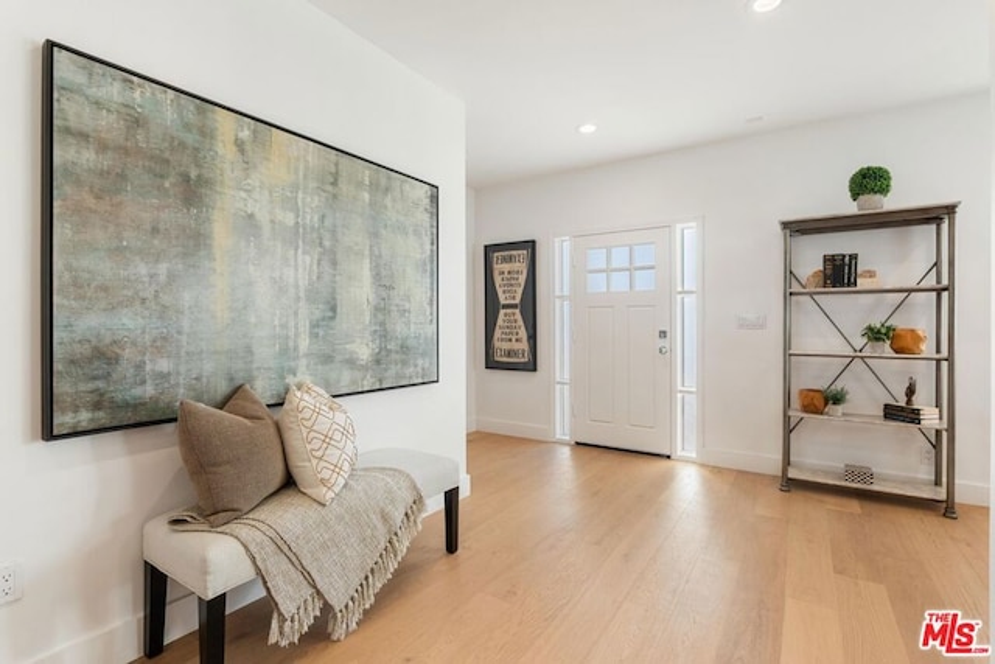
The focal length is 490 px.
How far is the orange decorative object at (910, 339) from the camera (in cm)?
305.1
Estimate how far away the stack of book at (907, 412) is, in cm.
301.2
